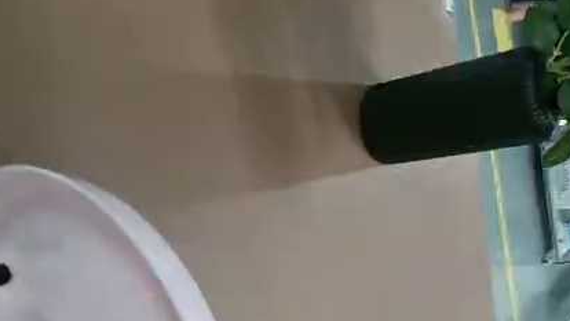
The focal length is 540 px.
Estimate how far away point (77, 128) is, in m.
0.34
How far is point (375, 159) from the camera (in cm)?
60.8
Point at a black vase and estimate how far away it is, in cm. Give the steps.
Location: (460, 108)
Endpoints: (359, 120), (555, 91)
Apparent size = sqrt((555 - 359)^2 + (120 - 91)^2) = 198 px
Physical size: about 20.1 cm
Depth = focal length * physical size / apparent size = 540 * 20.1 / 198 = 54.8 cm
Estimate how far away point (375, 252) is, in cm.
59.5
